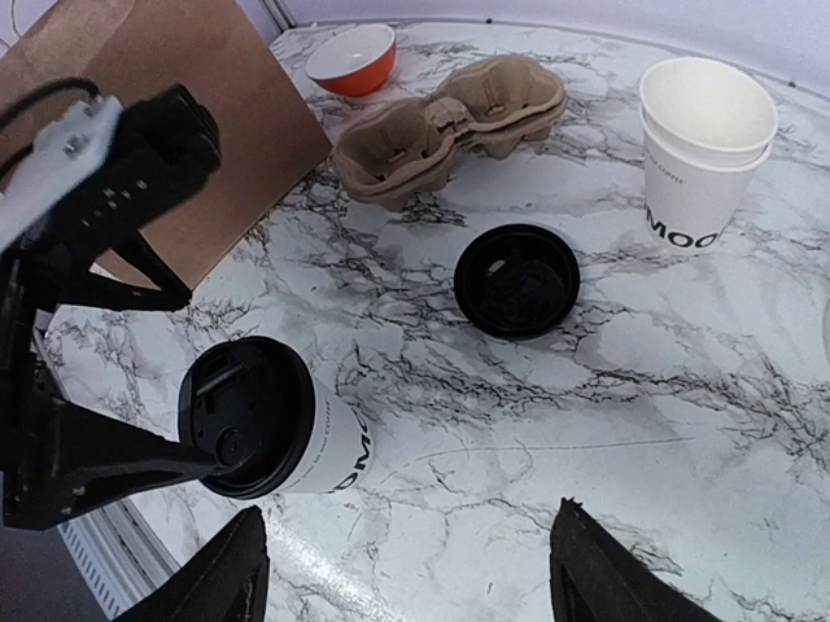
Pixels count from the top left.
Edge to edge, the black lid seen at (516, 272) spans 0.09 metres.
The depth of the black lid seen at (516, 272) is 0.33 metres.
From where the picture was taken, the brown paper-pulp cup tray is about 0.40 metres away.
